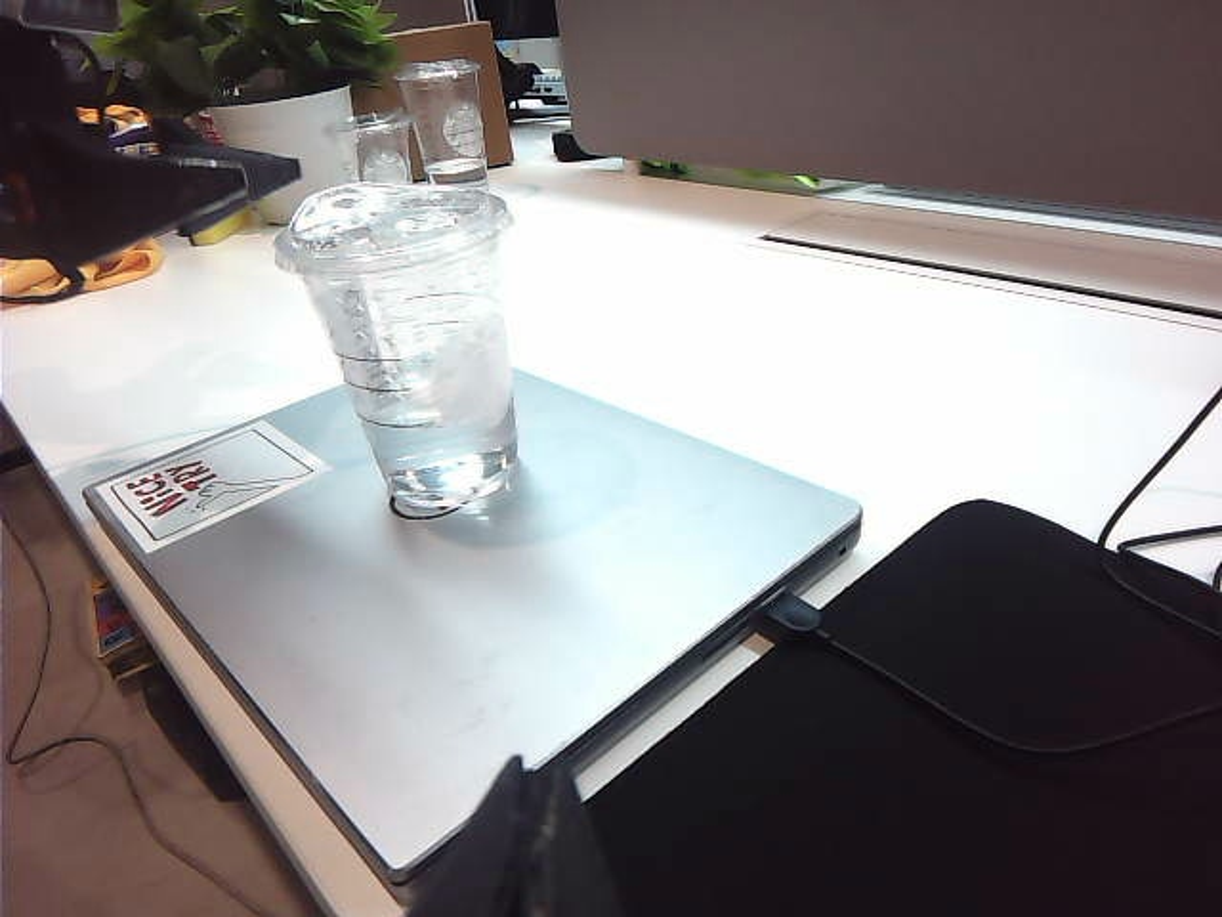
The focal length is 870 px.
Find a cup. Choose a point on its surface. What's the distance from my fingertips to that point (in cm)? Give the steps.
Where the fingertips would meet: at (540, 793), depth ≈ 9.6 cm
Cup: at (411, 327), depth ≈ 33.9 cm
Ahead = object depth − fingertip depth = 33.9 − 9.6 = 24.3 cm
Right of the fingertips ≈ -7.3 cm
Down from the fingertips ≈ -8.7 cm
Distance = √(ahead² + right² + down²) = √(24.3² + (-7.3)² + (-8.7)²) = 26.8 cm
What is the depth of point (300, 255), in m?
0.323
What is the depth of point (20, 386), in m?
0.650
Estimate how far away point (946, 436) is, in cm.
44.2
